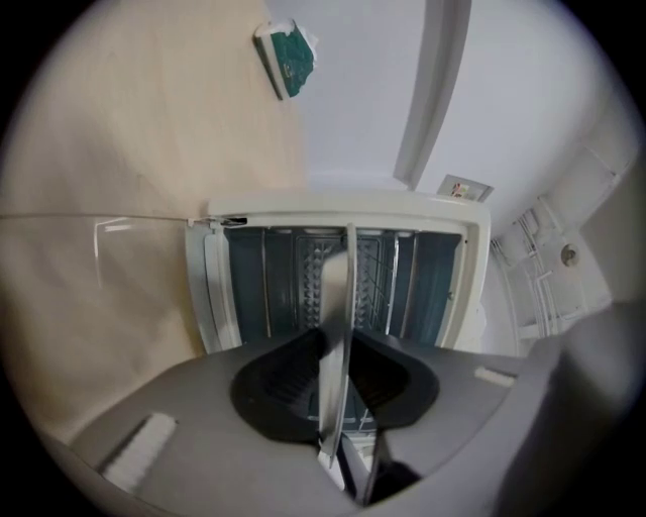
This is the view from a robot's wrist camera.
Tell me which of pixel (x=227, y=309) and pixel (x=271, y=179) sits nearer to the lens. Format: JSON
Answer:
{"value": "pixel (x=227, y=309)"}
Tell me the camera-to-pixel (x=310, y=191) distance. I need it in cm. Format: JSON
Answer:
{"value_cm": 10.1}
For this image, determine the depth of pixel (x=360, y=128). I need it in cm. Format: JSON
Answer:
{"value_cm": 78.1}
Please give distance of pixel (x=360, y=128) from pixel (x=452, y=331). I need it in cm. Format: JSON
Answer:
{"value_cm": 112.0}
